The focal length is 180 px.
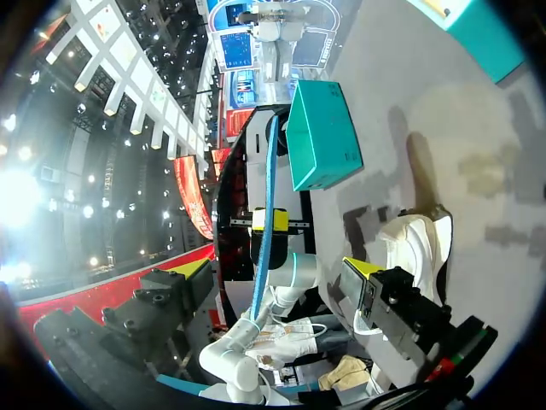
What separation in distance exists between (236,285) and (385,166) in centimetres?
278.9

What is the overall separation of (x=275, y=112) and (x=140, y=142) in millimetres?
5009

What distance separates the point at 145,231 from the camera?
16.016 ft

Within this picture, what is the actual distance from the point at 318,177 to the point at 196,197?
6655 millimetres

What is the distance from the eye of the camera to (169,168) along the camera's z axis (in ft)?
20.234

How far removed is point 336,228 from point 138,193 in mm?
6308

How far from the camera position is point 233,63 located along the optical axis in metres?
5.532

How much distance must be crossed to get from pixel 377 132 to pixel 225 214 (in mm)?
2686

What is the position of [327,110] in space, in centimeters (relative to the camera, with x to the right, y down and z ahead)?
(14.4, -24.7, 46.4)

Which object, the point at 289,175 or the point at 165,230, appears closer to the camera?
the point at 289,175

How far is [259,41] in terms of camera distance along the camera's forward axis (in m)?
4.437

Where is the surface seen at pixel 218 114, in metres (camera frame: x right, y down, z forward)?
(-2.552, -3.604, 7.091)

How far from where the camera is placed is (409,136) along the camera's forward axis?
25.9 cm

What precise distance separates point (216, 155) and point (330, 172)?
711.9 cm

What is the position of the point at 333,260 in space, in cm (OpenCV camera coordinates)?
(25.0, 27.6, 73.4)

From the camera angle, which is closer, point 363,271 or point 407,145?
point 363,271

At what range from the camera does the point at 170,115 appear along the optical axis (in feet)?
19.430

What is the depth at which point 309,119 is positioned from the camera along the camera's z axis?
0.452 metres

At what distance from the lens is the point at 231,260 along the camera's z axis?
9.269 ft

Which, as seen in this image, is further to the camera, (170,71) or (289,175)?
(170,71)

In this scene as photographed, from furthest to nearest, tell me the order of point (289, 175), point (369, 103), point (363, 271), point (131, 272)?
1. point (131, 272)
2. point (289, 175)
3. point (369, 103)
4. point (363, 271)

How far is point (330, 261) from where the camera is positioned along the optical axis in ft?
2.558

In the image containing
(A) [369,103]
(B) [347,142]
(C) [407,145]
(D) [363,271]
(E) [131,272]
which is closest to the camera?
(D) [363,271]
